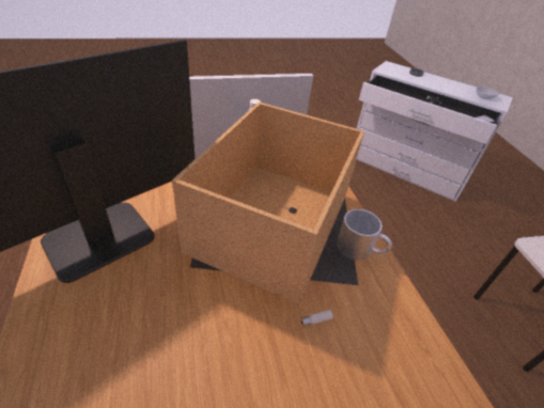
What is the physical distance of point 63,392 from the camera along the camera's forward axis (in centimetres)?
59.4

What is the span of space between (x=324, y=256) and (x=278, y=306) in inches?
7.08

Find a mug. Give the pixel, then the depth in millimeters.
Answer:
[360, 242], 815 millimeters

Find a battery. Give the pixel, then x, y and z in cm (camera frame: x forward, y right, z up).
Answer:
(316,318), at (71.7, 9.0, -23.1)

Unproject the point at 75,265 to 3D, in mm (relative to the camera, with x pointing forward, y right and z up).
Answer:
(765, -432, -135)

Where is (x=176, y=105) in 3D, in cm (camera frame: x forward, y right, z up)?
(76.4, -21.2, 22.0)

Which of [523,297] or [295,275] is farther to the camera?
[523,297]

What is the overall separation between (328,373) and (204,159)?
19.29 inches

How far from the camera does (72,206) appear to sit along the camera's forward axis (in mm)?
732

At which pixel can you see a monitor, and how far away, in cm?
[53,157], 64.7 cm

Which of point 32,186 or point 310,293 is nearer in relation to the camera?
point 32,186

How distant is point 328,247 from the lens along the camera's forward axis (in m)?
0.881

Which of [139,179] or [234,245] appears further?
[139,179]

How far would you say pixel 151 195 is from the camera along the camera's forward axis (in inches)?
37.91

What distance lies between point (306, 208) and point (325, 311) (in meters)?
0.320

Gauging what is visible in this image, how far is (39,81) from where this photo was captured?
0.559m

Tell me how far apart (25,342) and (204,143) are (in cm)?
86.6

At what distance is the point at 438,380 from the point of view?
66.6 cm

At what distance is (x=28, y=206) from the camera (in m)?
0.668

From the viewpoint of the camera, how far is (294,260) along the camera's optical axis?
0.674 meters
